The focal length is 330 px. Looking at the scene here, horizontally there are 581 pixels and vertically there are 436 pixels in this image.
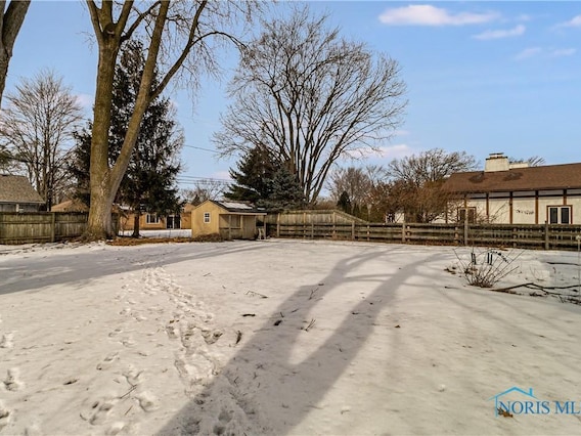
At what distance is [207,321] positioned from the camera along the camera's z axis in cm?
402

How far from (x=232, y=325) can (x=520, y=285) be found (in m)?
4.90

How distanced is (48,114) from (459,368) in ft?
105

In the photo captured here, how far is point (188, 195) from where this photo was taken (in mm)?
63446

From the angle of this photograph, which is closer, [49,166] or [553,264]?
[553,264]

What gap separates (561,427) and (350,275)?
4861 millimetres

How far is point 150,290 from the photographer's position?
5.60m

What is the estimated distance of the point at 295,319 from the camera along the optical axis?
13.4 feet

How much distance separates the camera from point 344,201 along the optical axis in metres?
30.7

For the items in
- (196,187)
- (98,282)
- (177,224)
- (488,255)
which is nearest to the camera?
(98,282)

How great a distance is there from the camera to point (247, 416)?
85.1 inches

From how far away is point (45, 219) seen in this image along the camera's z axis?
50.1ft

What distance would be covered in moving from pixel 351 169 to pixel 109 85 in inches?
1673

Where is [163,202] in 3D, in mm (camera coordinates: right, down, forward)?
(-7764, -962, 19990)

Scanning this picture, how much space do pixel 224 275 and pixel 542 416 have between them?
5.58 meters

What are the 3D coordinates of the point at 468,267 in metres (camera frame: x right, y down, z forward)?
(3.84, 1.07, 7.38)

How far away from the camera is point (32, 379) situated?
2.52 m

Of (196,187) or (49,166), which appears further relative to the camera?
(196,187)

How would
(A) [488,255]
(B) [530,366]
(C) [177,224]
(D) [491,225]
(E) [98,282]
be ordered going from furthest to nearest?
(C) [177,224] → (D) [491,225] → (A) [488,255] → (E) [98,282] → (B) [530,366]

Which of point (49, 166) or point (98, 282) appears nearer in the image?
point (98, 282)

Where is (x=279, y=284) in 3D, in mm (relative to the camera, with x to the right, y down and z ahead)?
(-206, 1218, 6157)

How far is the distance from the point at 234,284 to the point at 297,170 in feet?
71.1

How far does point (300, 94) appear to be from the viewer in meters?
25.7
